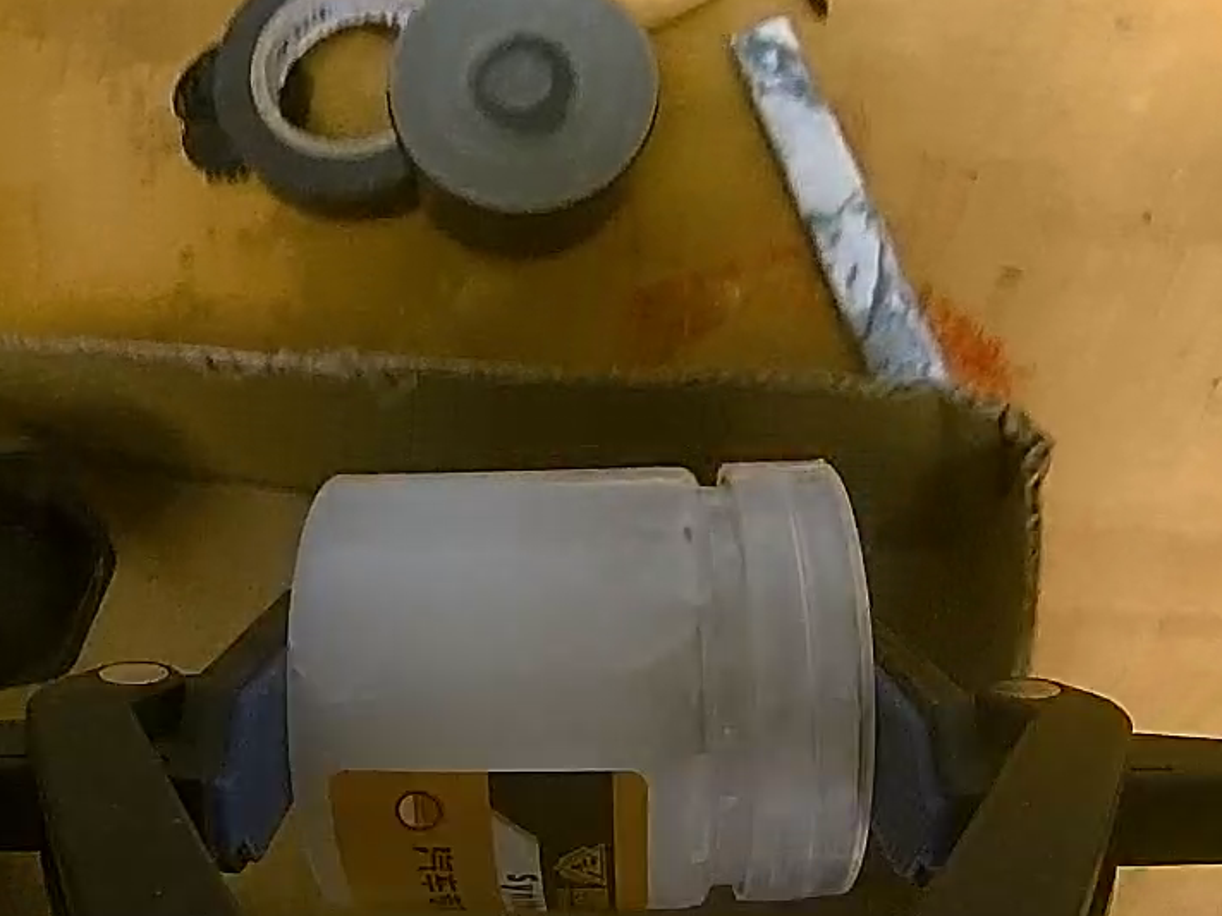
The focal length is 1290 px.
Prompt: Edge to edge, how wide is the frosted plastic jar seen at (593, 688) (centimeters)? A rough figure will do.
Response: Somewhere near 5 centimeters.

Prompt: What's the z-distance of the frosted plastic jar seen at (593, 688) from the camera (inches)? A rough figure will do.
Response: 4 inches or so.

